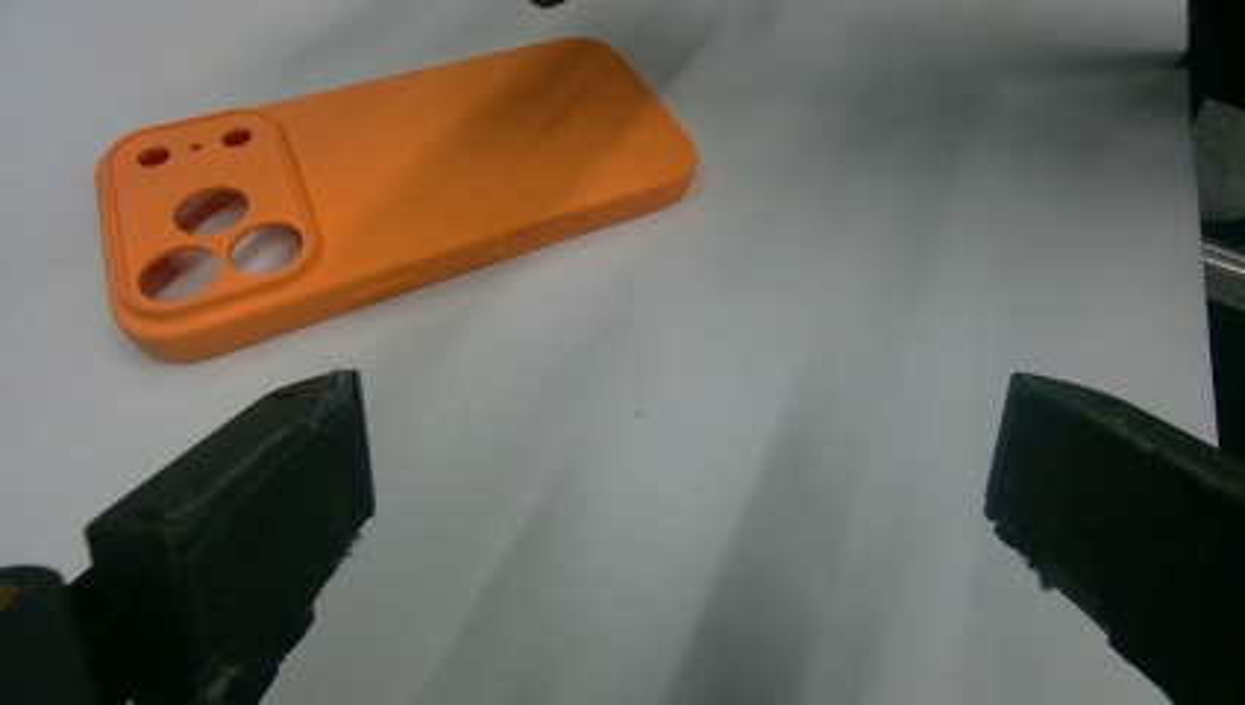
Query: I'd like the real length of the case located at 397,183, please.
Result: I'd put the case located at 397,183 at 15.2 centimeters.
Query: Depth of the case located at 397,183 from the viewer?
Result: It's about 17.0 centimeters away.
